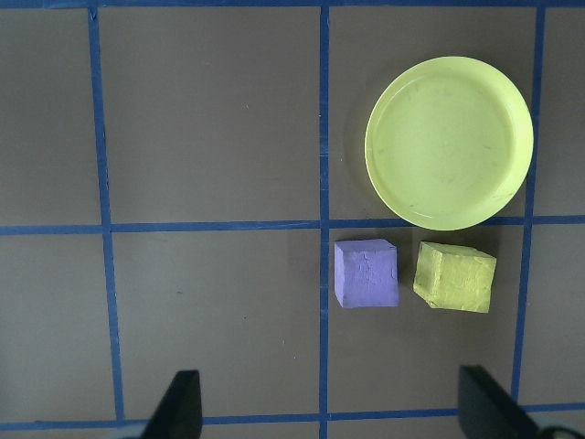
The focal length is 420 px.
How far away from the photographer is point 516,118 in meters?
0.46

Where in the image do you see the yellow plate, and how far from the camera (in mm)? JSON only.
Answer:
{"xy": [450, 143], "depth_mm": 468}

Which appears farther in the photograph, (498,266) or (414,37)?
(498,266)

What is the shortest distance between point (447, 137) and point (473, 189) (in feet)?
0.21

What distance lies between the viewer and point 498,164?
472 mm

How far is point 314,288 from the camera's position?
493 mm

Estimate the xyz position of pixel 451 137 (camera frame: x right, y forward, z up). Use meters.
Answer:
(0.171, 0.467, 0.090)

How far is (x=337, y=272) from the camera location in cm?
46.3

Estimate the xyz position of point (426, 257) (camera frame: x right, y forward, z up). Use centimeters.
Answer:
(14.5, 47.0, -4.3)

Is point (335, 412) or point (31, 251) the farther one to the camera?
point (335, 412)

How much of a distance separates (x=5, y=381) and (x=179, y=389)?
0.50 meters

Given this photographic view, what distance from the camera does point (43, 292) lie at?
48.0 cm

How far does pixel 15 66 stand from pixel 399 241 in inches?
18.01

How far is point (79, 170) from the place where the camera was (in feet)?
1.51

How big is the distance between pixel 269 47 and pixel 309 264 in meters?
0.24

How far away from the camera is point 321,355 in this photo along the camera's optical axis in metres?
0.51

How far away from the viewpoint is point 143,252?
0.48 metres
